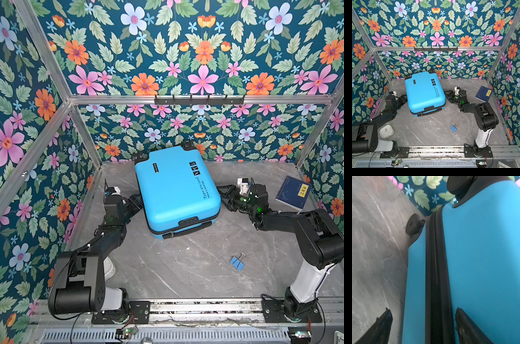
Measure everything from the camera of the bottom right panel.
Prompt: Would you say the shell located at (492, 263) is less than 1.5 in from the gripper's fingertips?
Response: No.

